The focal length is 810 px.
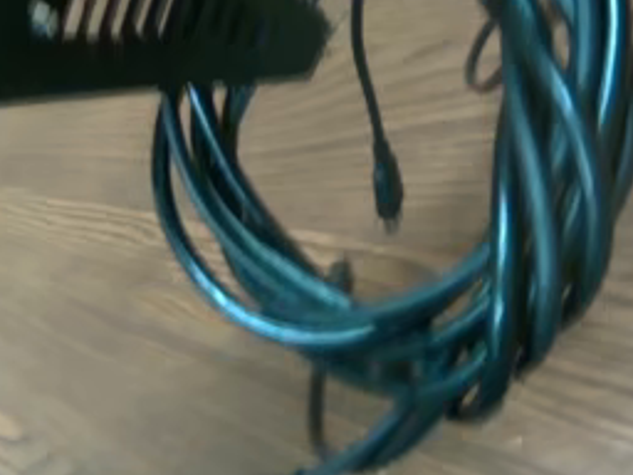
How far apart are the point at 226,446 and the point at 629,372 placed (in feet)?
0.60

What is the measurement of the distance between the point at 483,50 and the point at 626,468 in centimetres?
21.7

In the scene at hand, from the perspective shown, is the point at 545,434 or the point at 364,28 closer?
the point at 545,434

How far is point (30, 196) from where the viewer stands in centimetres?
65.7

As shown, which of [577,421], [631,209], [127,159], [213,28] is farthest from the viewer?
[127,159]

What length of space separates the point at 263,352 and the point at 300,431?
5.2 centimetres

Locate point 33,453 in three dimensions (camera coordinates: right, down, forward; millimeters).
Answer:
(-174, 133, 473)

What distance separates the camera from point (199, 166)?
19.4 centimetres

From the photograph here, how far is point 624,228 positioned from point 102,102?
465 mm

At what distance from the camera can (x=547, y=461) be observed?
11.41 inches

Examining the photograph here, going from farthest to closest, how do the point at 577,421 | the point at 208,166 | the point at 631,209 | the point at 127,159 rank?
1. the point at 127,159
2. the point at 631,209
3. the point at 577,421
4. the point at 208,166

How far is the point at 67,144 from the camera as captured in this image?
2.177ft

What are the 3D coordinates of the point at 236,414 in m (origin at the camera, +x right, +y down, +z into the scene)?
(-0.040, 0.086, 0.388)

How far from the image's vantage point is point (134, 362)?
0.46 metres

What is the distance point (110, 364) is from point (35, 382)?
76 millimetres

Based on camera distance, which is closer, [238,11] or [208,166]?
[238,11]

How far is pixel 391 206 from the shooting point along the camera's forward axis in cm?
38.8

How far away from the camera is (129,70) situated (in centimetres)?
16.6

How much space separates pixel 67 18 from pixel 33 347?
16.60 inches

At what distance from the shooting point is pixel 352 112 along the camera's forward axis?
451mm

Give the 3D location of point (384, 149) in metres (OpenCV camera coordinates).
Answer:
(0.032, -0.044, 0.410)

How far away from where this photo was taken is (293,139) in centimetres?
47.1

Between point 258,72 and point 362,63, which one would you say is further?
point 362,63
